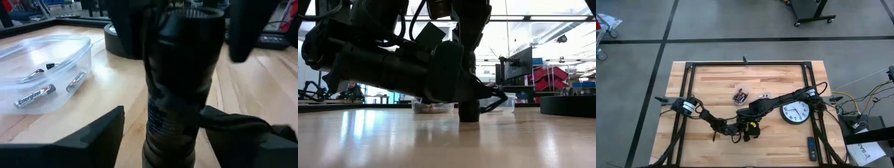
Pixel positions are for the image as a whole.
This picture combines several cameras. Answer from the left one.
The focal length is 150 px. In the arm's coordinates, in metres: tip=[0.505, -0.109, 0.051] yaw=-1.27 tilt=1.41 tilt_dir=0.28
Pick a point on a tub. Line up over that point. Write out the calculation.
Tub: pixel (56, 52)
Going straight down, the gripper lands at: (159, 147)
Error right in the picture ≈ -0.202 m
Error up in the picture ≈ 0.217 m
Picture right, in the arm's axes = (cos(yaw), sin(yaw)) = (cos(-1.27), sin(-1.27)) = (0.296, -0.955)
Picture up, in the arm's axes = (-sin(yaw), cos(yaw)) = (0.955, 0.296)
Move = error right · picture right + error up · picture up = -0.202 · (0.296, -0.955) + 0.217 · (0.955, 0.296) = (0.147, 0.257) m
Goal = tip + move = (0.505, -0.109) + (0.147, 0.257) = (0.652, 0.148) m
Length of the move = √(0.147² + 0.257²) = 0.296 m
Already lined up (within 0.02 m)? 0.296 ≥ 0.02, so no
